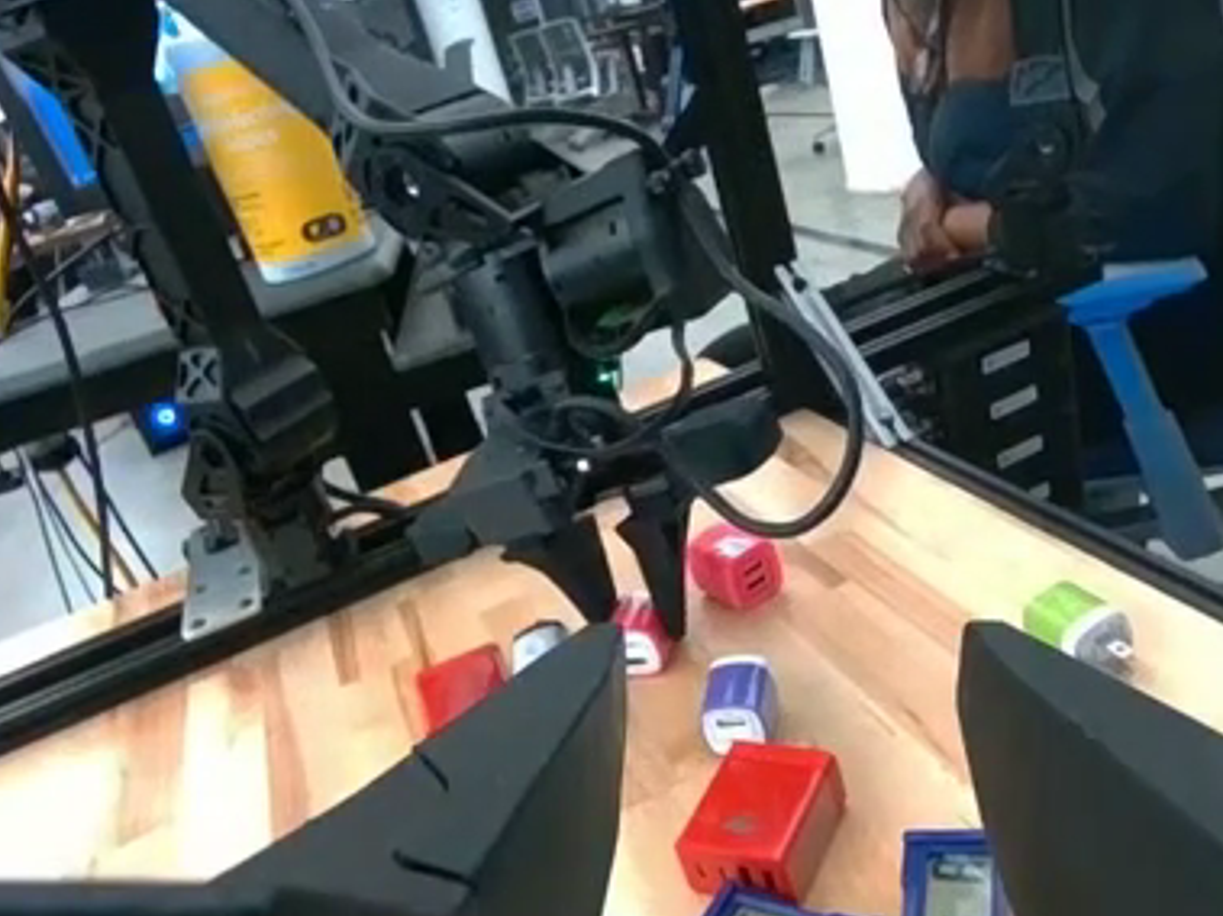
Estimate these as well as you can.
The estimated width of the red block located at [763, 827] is 49mm.
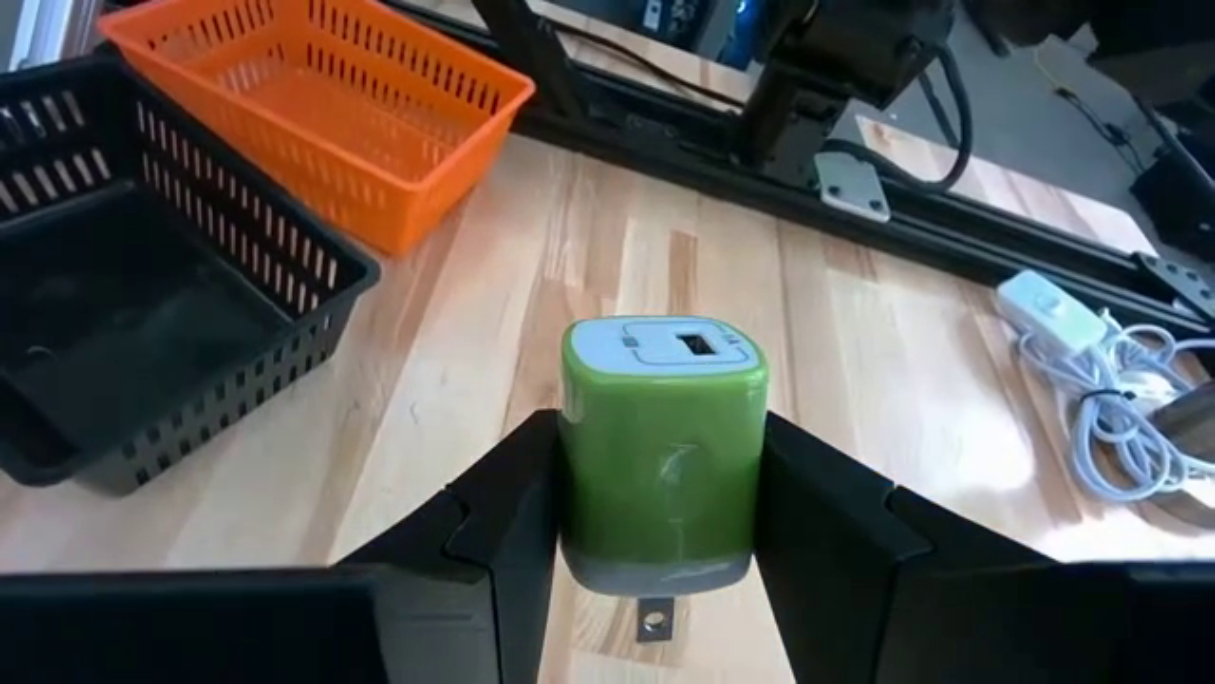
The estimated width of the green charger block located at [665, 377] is 27mm.
